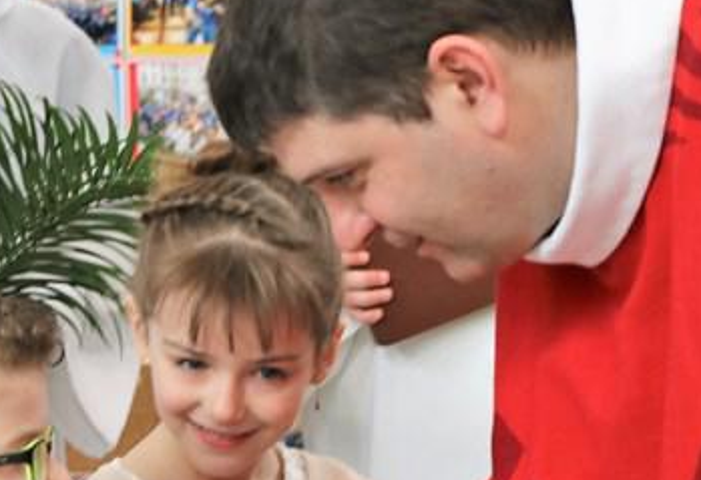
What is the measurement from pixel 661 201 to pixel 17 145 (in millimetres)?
2014

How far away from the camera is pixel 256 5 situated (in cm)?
219

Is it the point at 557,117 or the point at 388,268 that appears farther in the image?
the point at 388,268

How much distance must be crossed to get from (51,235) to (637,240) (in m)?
1.93

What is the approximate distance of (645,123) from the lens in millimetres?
2192

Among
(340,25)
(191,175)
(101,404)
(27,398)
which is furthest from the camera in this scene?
(101,404)

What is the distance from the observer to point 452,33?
216 cm

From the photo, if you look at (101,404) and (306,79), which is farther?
(101,404)

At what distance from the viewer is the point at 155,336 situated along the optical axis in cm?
339

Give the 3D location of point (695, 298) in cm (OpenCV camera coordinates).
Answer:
(22, 4, 219)

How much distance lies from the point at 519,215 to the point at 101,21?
2528mm

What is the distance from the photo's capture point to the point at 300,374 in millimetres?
3385

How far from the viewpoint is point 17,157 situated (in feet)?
13.7

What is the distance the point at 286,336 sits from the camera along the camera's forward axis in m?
3.36

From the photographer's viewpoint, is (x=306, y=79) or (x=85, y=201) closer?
(x=306, y=79)

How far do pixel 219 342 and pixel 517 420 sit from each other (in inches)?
28.9

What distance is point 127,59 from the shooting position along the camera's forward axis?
4.76 m

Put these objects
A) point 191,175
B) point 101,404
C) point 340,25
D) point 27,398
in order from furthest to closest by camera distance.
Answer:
point 101,404
point 191,175
point 27,398
point 340,25

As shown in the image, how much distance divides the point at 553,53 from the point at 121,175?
2.02 m

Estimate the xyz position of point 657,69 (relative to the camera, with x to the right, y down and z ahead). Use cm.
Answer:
(19, -11, 218)

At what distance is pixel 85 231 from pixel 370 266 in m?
0.38

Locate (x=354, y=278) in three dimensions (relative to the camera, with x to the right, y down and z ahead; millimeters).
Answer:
(5, 43, 3915)

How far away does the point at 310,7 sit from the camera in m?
2.16
